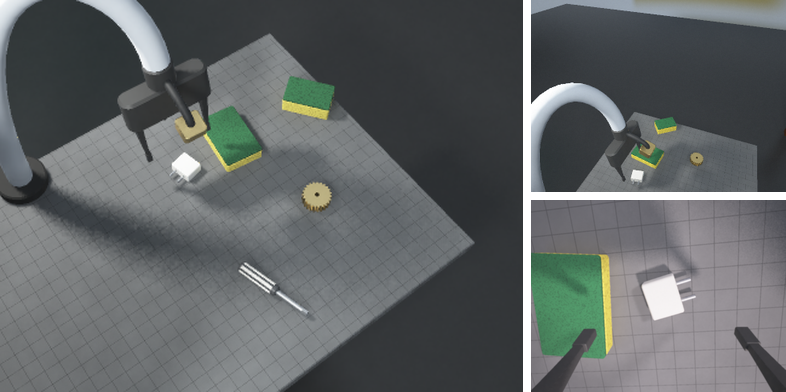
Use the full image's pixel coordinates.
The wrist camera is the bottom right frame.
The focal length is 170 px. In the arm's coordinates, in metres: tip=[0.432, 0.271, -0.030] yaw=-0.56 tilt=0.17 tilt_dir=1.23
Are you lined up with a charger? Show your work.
Charger: at (665, 296)
Where the gripper would land: (666, 310)
Error right in the picture ≈ 0.000 m
Error up in the picture ≈ 0.015 m
Picture right, in the arm's axes = (cos(yaw), sin(yaw)) = (cos(-0.56), sin(-0.56)) = (0.847, -0.531)
Picture up, in the arm's axes = (-sin(yaw), cos(yaw)) = (0.531, 0.847)
Move = error right × picture right + error up × picture up = 0.000 × (0.847, -0.531) + 0.015 × (0.531, 0.847) = (0.008, 0.013) m
Target = tip + move = (0.432, 0.271) + (0.008, 0.013) = (0.440, 0.284) m
Distance to move = √(0.008² + 0.013²) = 0.015 m
Lined up (within 0.02 m)? 0.015 < 0.02, so yes
